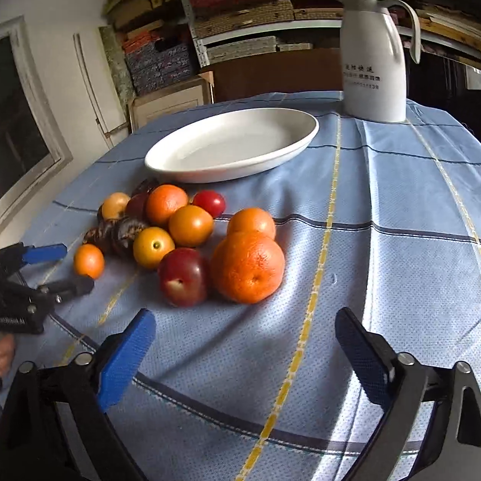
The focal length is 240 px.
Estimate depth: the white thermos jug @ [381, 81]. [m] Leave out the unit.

0.296

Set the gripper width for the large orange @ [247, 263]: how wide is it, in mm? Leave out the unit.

45

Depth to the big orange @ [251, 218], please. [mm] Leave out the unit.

171

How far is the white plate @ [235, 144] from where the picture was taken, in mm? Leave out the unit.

351

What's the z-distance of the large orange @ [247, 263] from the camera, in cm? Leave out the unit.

13.4

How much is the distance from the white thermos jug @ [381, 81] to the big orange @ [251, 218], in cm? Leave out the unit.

39.0

